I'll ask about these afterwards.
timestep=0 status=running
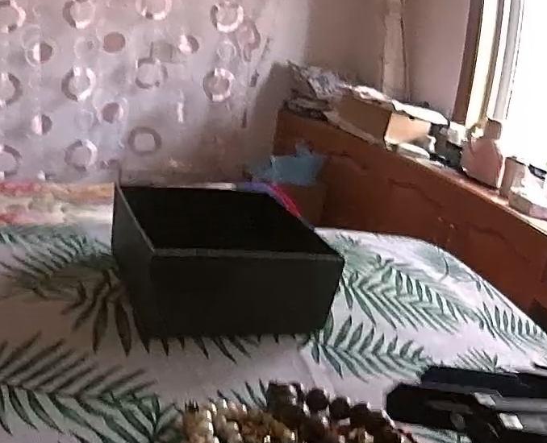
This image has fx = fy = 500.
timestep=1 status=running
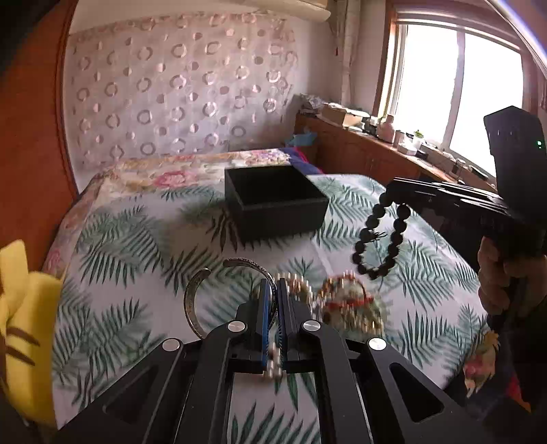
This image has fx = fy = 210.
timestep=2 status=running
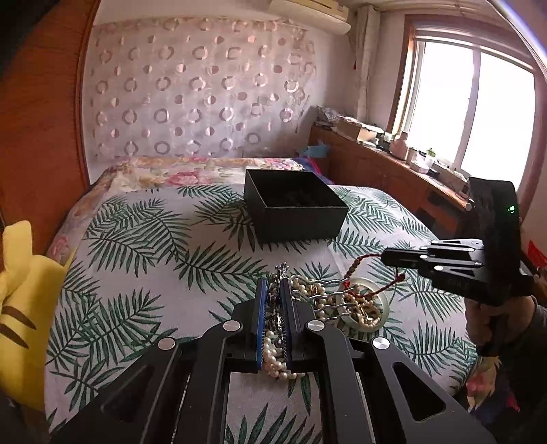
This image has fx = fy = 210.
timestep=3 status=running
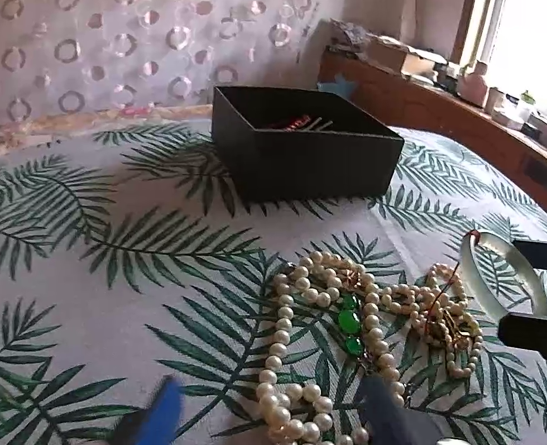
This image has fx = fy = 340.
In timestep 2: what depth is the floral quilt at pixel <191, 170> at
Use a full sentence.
The floral quilt at pixel <191, 170> has a depth from the camera of 46.4 inches.
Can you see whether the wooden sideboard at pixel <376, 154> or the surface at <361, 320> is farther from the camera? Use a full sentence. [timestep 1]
Checking the wooden sideboard at pixel <376, 154> against the surface at <361, 320>, the farther from the camera turns out to be the wooden sideboard at pixel <376, 154>.
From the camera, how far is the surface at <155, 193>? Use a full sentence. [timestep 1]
In camera coordinates, the surface at <155, 193> has a depth of 14.4 inches.
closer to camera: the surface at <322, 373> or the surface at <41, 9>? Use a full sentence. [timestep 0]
For the surface at <322, 373> versus the surface at <41, 9>, closer to the camera is the surface at <322, 373>.
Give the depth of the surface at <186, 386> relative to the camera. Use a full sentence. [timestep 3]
From the lens, the surface at <186, 386> is about 5.1 inches away.
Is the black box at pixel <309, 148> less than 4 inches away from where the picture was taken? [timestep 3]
Nope
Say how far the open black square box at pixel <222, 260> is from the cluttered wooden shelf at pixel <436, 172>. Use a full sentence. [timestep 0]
The distance separating the open black square box at pixel <222, 260> and the cluttered wooden shelf at pixel <436, 172> is roughly 60.8 inches.
